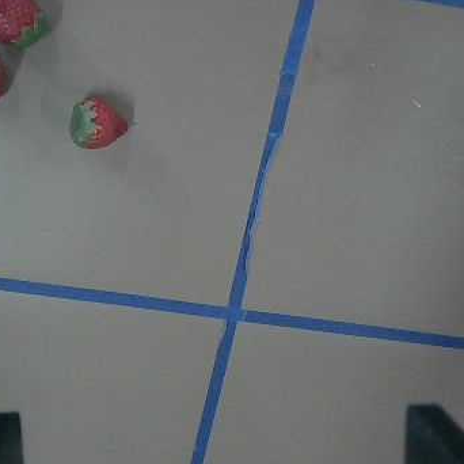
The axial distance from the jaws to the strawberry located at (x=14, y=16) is 20.9cm.
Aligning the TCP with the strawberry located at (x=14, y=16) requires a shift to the left.
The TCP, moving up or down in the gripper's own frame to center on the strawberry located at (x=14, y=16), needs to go 13.8cm up.
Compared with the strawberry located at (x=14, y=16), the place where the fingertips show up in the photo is lower.
